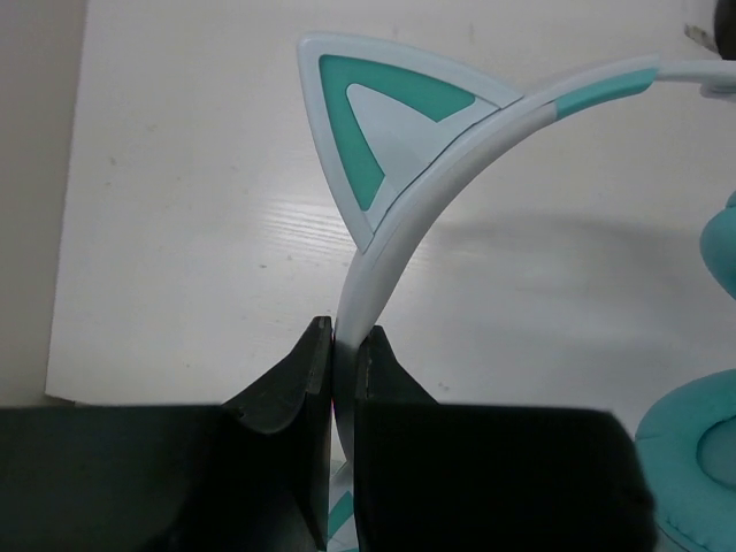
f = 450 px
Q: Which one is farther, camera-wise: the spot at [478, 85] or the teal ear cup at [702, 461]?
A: The teal ear cup at [702, 461]
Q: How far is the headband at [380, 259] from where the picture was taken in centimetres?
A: 11.5 centimeters
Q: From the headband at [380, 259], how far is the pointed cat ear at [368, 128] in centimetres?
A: 3.2 centimeters
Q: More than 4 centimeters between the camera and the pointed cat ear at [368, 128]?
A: Yes
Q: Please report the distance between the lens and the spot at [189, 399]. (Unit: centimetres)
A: 42.0 centimeters
